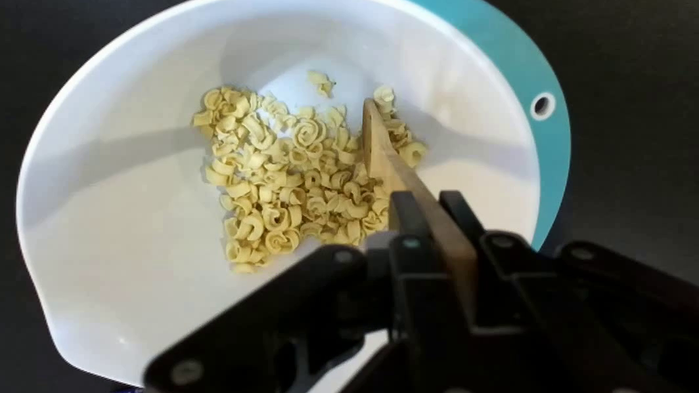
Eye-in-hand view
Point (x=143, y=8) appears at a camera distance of 0.349 m.
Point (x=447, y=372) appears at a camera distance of 0.077 m.
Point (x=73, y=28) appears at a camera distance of 0.351 m.
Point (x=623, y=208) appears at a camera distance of 0.499 m.
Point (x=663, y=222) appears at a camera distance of 0.515 m.
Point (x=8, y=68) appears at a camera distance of 0.360 m.
